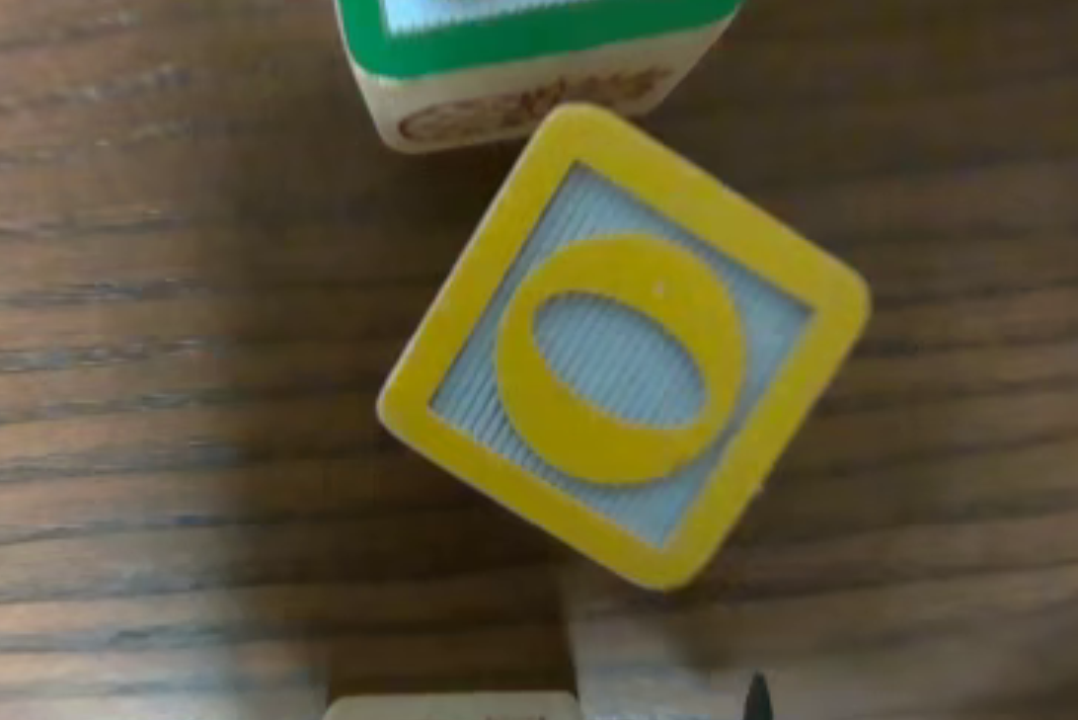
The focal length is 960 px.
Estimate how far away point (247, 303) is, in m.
0.10
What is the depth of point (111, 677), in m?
0.11
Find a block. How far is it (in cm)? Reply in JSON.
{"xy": [641, 327], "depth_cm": 7.4}
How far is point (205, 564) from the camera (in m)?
0.11
